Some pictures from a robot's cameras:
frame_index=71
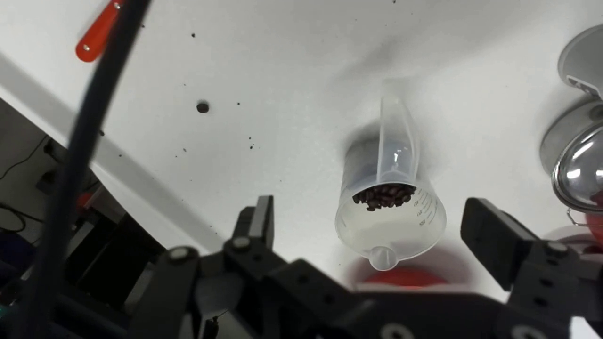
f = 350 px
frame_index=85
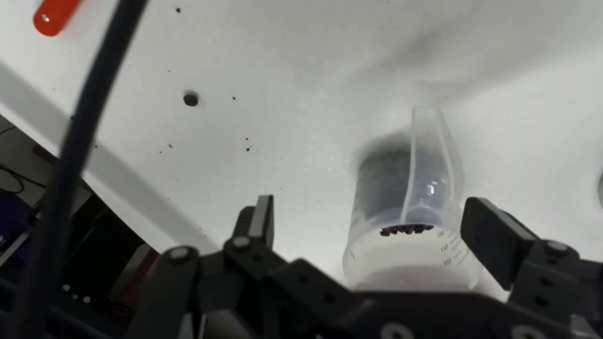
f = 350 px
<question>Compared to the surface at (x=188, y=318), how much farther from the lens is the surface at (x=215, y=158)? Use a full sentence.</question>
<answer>Along the optical axis, the surface at (x=215, y=158) lies beyond the surface at (x=188, y=318) by 21.4 cm.</answer>
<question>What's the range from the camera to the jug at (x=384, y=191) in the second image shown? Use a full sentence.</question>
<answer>The jug at (x=384, y=191) in the second image shown has a depth from the camera of 23.1 cm.</answer>
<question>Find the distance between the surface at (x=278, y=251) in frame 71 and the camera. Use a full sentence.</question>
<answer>The surface at (x=278, y=251) in frame 71 has a depth from the camera of 42.6 cm.</answer>
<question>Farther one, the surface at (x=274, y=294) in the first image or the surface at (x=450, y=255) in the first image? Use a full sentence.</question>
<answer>Depth comparison of the surface at (x=274, y=294) in the first image and the surface at (x=450, y=255) in the first image: the farther is the surface at (x=450, y=255) in the first image.</answer>
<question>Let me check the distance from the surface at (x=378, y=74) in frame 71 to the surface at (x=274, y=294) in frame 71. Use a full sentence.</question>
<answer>The real-world distance between the surface at (x=378, y=74) in frame 71 and the surface at (x=274, y=294) in frame 71 is approximately 24.2 cm.</answer>
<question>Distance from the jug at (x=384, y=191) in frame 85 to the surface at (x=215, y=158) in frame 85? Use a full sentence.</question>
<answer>The vector from the surface at (x=215, y=158) in frame 85 to the jug at (x=384, y=191) in frame 85 has a length of 14.9 cm.</answer>
